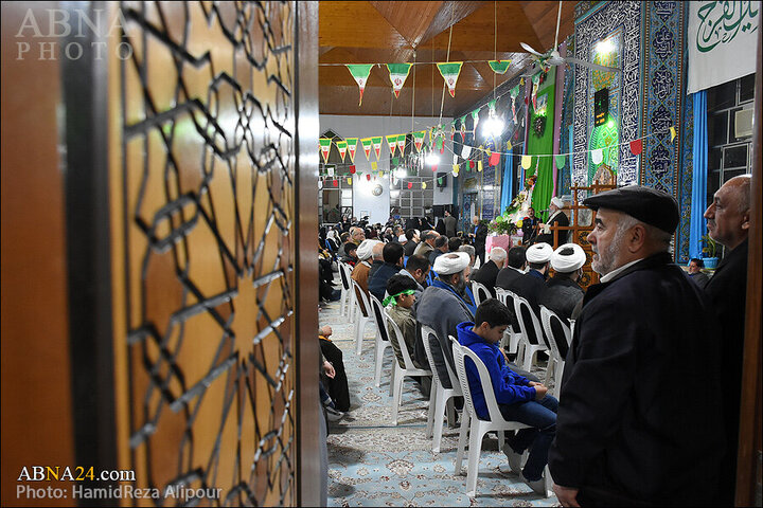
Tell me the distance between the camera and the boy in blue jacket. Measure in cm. 374.3 cm
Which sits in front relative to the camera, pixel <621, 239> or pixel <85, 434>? pixel <85, 434>
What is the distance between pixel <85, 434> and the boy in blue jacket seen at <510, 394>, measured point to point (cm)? 294.1 cm
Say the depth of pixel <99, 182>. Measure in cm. 105.7 cm
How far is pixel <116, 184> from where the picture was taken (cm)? 106.2 cm
